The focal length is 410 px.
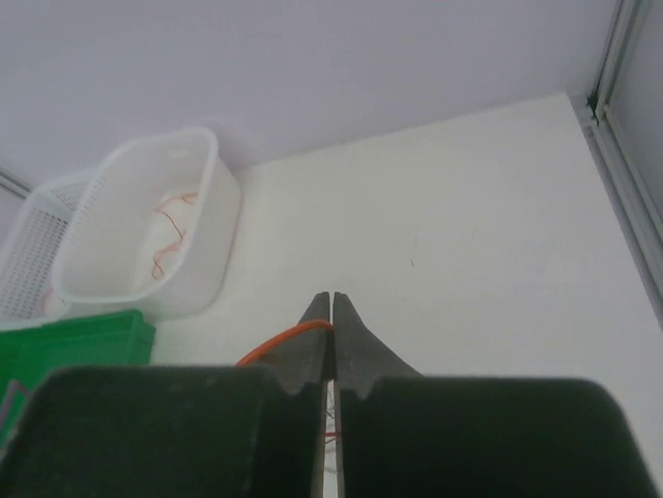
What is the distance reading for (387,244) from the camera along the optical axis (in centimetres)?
70.6

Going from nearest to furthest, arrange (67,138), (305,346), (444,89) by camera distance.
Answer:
(305,346) < (444,89) < (67,138)

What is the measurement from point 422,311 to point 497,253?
0.154 meters

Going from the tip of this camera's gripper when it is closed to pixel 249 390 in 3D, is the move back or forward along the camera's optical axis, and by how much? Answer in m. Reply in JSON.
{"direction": "back", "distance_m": 0.116}

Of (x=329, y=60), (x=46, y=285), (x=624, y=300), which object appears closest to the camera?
(x=624, y=300)

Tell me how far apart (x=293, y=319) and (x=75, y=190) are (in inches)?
25.17

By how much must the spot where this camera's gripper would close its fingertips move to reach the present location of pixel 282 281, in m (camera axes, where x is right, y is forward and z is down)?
(-0.093, 0.581, 0.038)

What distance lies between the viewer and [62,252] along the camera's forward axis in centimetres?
71.2

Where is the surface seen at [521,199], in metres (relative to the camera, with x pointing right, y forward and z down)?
(0.317, 0.676, -0.086)

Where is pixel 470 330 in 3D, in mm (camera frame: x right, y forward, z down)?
(201, 589, 117)

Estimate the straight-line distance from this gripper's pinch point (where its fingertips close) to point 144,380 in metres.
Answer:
0.118

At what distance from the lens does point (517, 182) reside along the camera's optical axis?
69.6cm

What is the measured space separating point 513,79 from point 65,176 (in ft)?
3.167

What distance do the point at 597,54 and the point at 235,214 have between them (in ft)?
2.290

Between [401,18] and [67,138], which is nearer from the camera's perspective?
[401,18]

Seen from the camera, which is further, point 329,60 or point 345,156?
point 345,156

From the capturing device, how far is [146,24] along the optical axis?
24.09 inches

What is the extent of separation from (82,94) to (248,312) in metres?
0.497

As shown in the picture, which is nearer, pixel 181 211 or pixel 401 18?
pixel 401 18

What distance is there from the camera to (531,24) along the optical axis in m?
0.623

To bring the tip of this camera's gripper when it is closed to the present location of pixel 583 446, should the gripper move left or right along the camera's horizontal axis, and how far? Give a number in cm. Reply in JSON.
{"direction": "right", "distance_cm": 2.0}

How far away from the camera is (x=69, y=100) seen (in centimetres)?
73.1

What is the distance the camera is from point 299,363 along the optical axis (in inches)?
3.16

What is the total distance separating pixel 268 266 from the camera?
29.83 inches

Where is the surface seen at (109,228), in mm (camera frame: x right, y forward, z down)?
(-454, 800, -44)

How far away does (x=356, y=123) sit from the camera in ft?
2.599

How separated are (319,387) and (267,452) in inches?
1.20
